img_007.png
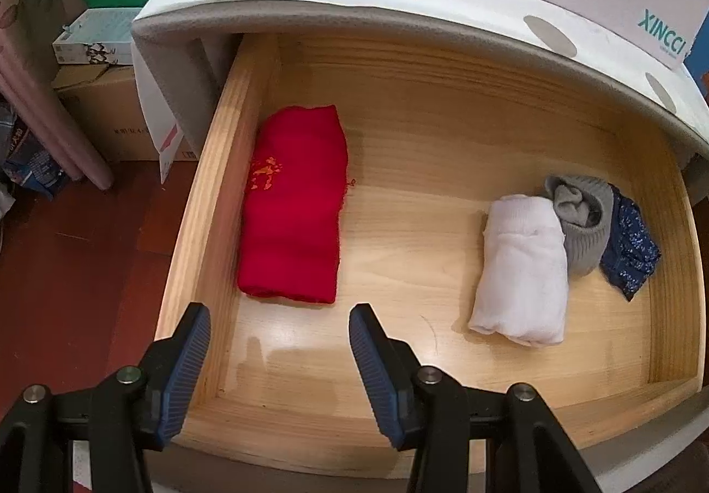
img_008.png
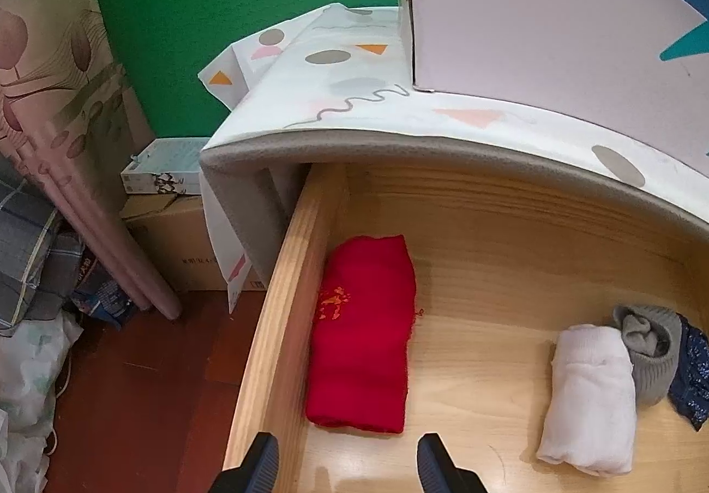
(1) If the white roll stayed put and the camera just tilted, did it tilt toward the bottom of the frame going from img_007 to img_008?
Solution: no
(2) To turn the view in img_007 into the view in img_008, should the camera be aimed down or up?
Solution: up
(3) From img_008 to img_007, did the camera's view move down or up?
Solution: down
